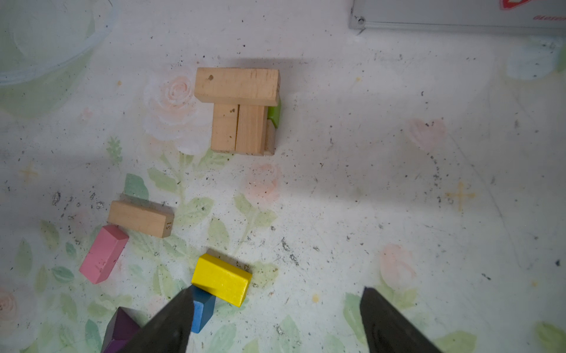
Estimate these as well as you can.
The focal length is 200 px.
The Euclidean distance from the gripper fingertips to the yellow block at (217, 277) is 14.1 centimetres.
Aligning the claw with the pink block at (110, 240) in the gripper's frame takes 19.5 centimetres left and 7.2 centimetres down.
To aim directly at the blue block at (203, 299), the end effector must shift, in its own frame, down.
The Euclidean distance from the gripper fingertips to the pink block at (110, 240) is 24.1 centimetres.
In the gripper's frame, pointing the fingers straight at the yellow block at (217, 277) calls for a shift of 6.3 centimetres left and 9.0 centimetres down.
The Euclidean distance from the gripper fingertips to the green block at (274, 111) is 15.7 centimetres.
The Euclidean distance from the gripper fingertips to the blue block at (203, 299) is 14.9 centimetres.
